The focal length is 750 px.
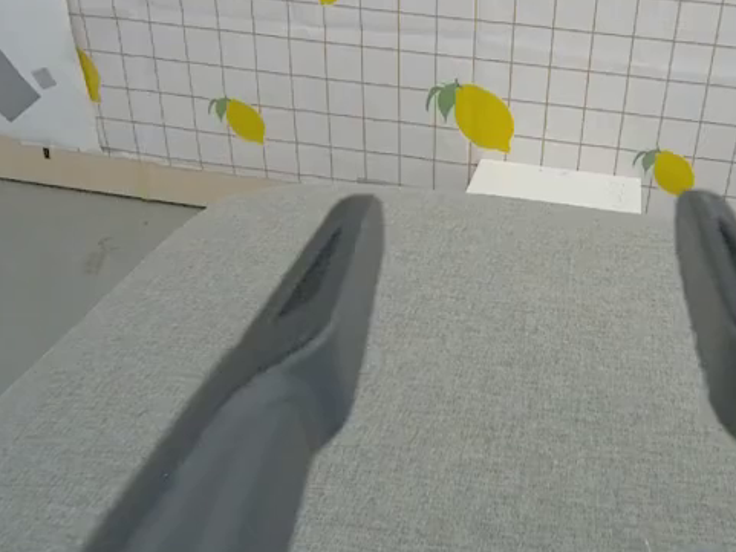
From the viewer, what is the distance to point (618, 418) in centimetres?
29.7

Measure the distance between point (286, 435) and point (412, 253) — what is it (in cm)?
33.7

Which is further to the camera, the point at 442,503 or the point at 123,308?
the point at 123,308

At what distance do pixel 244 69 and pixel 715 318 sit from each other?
1000 mm

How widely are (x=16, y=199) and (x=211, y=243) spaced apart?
0.91 m

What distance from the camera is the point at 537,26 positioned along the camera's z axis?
0.86 m

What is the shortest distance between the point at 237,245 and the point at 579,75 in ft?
1.94

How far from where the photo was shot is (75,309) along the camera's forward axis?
100.8 cm

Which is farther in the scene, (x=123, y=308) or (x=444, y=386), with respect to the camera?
(x=123, y=308)

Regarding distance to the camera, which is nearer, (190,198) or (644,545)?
(644,545)

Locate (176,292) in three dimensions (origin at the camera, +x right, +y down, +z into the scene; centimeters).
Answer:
(-9.7, 0.7, 41.4)

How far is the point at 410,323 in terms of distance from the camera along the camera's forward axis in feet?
1.19

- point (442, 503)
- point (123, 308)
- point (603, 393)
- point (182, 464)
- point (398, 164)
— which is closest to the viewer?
point (182, 464)

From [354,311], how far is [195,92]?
1031mm

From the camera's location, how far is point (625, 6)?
815mm

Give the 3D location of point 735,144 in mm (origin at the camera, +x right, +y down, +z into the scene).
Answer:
(458, -162, 867)

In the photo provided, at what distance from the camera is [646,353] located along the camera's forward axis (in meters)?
0.33

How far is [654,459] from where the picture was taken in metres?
0.28

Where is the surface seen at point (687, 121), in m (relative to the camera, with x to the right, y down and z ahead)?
(0.396, -0.190, 0.868)

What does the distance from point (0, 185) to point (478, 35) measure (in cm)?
82.1

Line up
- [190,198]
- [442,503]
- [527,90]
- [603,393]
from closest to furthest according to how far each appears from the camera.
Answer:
[442,503], [603,393], [527,90], [190,198]

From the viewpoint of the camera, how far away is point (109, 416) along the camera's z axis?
33.9 centimetres

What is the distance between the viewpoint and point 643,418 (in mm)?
295
